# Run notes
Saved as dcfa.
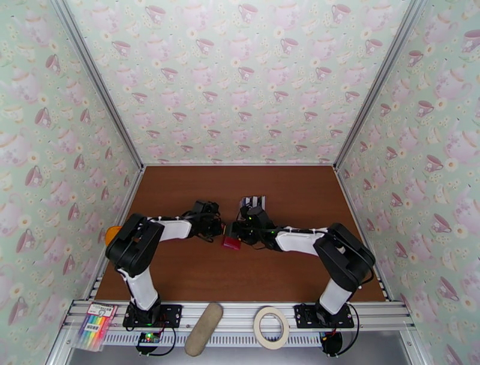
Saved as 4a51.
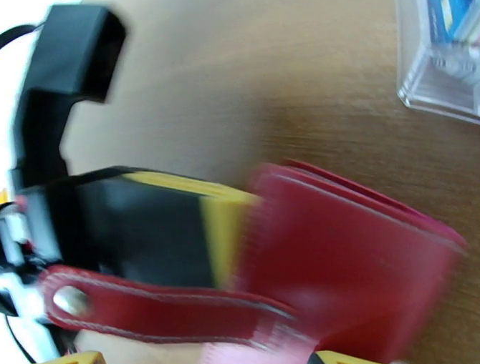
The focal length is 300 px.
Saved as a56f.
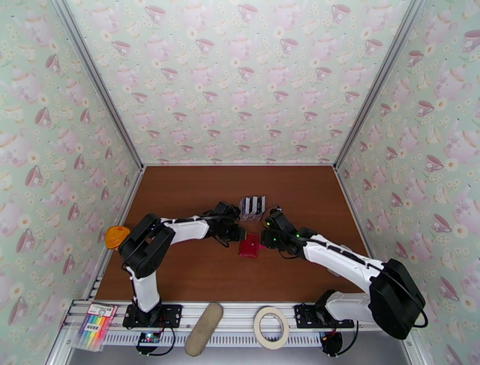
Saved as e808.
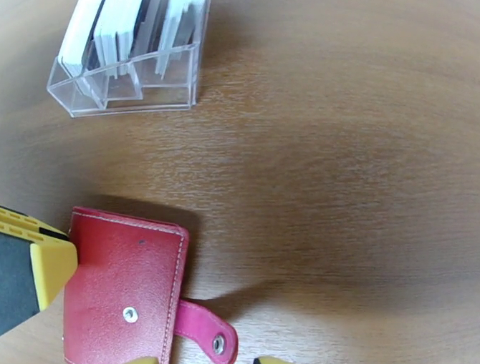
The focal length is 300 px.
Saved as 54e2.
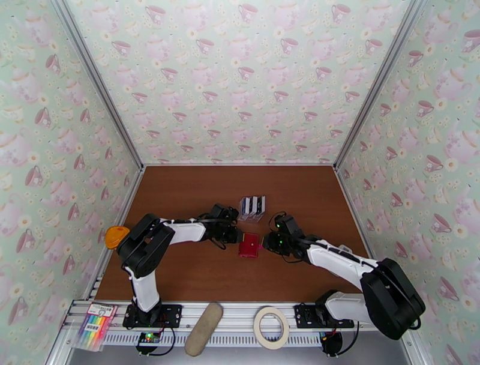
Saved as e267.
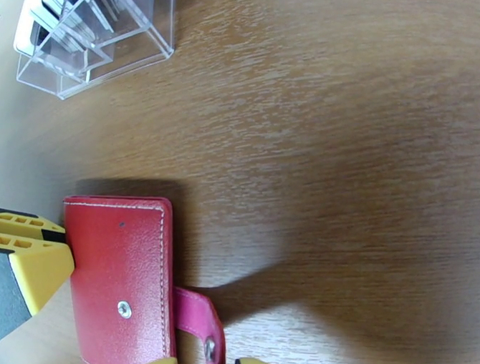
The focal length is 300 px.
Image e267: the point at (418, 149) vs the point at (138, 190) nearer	point at (418, 149)
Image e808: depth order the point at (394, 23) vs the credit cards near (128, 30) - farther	point at (394, 23)
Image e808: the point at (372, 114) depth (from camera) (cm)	15.8
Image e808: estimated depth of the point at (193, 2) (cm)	10.2
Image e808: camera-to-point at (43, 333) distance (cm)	17.2
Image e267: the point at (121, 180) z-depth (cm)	14.9
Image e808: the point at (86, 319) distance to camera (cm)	14.9
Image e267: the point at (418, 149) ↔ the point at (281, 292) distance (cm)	7.7
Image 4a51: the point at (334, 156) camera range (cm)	12.2
